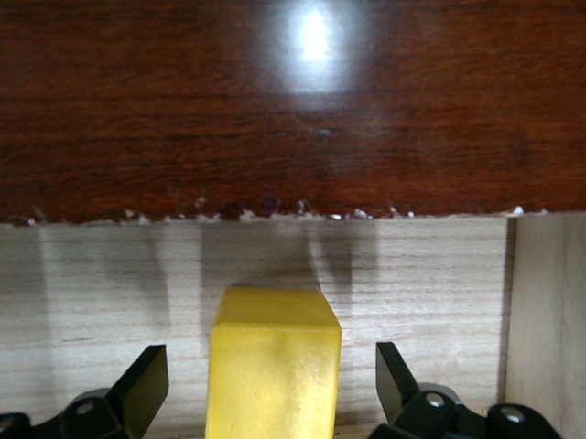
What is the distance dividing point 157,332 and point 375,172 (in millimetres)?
141

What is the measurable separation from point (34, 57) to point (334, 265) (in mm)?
140

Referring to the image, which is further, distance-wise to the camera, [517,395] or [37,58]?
[517,395]

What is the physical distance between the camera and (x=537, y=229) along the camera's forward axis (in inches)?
6.70

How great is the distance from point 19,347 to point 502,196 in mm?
212

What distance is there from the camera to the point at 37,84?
7.9cm

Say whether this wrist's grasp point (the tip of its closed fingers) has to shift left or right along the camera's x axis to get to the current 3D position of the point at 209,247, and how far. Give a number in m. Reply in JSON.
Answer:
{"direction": "left", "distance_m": 0.031}

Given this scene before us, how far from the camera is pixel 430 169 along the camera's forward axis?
0.288 feet

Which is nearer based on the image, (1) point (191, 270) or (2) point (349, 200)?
(2) point (349, 200)

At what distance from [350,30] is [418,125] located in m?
0.028

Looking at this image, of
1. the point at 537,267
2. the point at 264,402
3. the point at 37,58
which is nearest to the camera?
the point at 37,58

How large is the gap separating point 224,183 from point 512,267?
171 millimetres

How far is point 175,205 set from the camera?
8.2 centimetres

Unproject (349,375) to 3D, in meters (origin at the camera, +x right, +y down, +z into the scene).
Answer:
(0.028, 0.082, 0.186)

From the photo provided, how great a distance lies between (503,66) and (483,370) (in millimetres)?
168

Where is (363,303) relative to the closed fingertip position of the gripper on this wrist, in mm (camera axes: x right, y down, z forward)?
(46, -17, 18)

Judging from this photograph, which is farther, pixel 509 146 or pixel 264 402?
pixel 264 402

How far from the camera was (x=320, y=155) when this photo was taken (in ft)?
0.279

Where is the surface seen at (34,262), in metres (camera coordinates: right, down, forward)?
(-0.123, 0.020, 0.165)

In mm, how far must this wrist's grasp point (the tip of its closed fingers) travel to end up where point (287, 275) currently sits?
36

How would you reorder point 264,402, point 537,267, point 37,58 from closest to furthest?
point 37,58, point 264,402, point 537,267

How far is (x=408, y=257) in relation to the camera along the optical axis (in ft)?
0.597

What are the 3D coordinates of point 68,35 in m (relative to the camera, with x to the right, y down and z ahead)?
(-0.051, -0.042, 0.079)

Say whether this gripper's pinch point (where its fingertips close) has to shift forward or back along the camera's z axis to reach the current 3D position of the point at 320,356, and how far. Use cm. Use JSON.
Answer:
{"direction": "back", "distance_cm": 3.2}

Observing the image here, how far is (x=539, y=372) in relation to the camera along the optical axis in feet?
0.558

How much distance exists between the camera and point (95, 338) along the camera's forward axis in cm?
17.1

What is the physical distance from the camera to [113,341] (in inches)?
6.78
